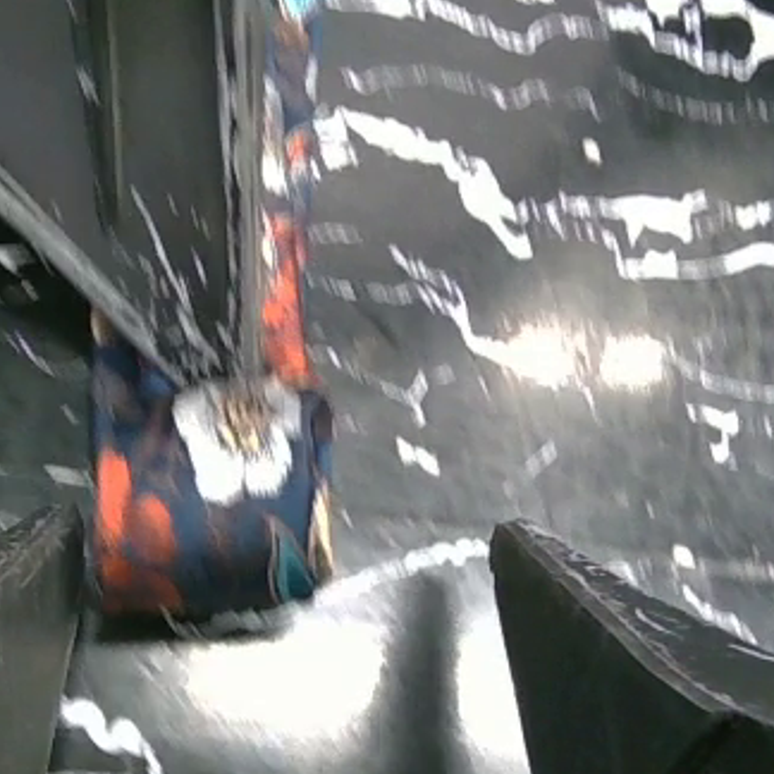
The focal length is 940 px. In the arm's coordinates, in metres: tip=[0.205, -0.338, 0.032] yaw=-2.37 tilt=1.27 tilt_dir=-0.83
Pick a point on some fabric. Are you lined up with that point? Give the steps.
Fabric: pixel (216, 467)
Going straight down, the gripper lands at: (294, 542)
Offset right in the image ≈ -0.014 m
Offset up in the image ≈ 0.005 m
Image right, in the arm's axes = (cos(yaw), sin(yaw)) = (cos(-2.37), sin(-2.37)) = (-0.717, -0.697)
Image up, in the arm's axes = (-sin(yaw), cos(yaw)) = (0.697, -0.717)
Move = offset right × image right + offset up × image up = -0.014 × (-0.717, -0.697) + 0.005 × (0.697, -0.717) = (0.014, 0.006) m
New position = tip + move = (0.205, -0.338) + (0.014, 0.006) = (0.219, -0.332) m
Length of the move = √(0.014² + 0.006²) = 0.015 m
Lined up (within 0.02 m)? 0.015 < 0.02, so yes
